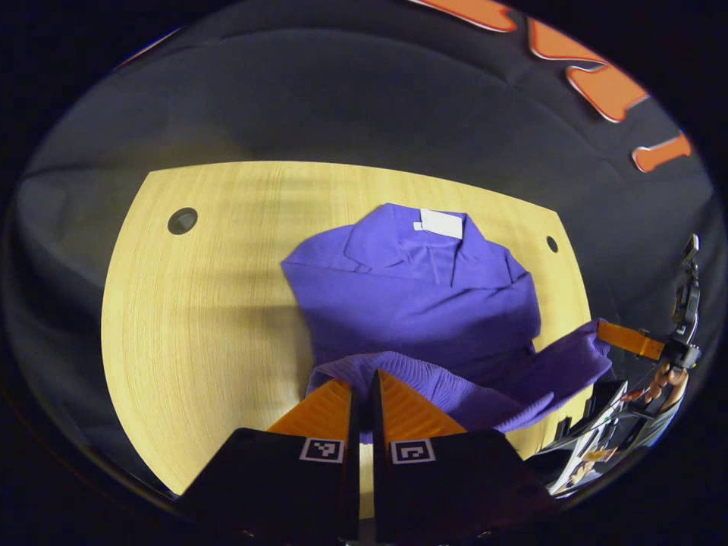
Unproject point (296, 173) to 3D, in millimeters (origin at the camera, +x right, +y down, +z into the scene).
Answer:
(-124, -210, 403)

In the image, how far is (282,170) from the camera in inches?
15.66

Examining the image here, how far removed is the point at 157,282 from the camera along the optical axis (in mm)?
273

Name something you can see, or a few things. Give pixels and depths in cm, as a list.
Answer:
- pale wood-grain table (199, 318): 27.6 cm
- ribbed hem (404, 371): 16.2 cm

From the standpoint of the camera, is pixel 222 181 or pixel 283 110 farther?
pixel 222 181

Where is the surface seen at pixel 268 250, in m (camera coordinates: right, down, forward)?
(-0.143, -0.038, 0.340)

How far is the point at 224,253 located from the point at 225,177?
18.2 centimetres

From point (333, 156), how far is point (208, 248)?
0.271 meters

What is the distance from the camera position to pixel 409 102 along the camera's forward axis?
0.244m

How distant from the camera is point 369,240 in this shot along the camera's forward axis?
14.65 inches

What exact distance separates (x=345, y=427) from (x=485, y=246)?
1.469 ft

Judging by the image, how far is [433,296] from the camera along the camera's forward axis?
36.5 cm

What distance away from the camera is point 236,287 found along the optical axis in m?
0.308

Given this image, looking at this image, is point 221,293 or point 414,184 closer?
point 221,293

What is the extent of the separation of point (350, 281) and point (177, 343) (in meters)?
0.278

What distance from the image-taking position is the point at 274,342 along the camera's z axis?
0.960ft

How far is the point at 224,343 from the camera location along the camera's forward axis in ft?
0.897

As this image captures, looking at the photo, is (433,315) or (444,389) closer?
(444,389)
